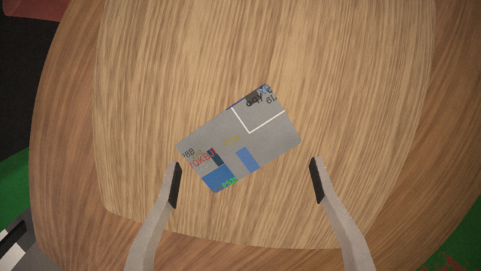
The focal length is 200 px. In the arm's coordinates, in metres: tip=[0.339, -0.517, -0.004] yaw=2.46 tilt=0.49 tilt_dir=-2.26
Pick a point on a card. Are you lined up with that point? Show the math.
Card: at (240, 139)
Spot straight below the gripper: (244, 153)
Error right in the image ≈ -0.003 m
Error up in the image ≈ 0.012 m
Image right, in the arm's axes = (cos(yaw), sin(yaw)) = (cos(2.46), sin(2.46)) = (-0.777, 0.630)
Image up, in the arm's axes = (-sin(yaw), cos(yaw)) = (-0.630, -0.777)
Move = error right * image right + error up * image up = -0.003 * (-0.777, 0.630) + 0.012 * (-0.630, -0.777) = (-0.005, -0.011) m
Goal = tip + move = (0.339, -0.517) + (-0.005, -0.011) = (0.334, -0.528) m
Length of the move = sqrt((-0.005)^2 + (-0.011)^2) = 0.012 m
Lined up (within 0.02 m)? 0.012 < 0.02, so yes
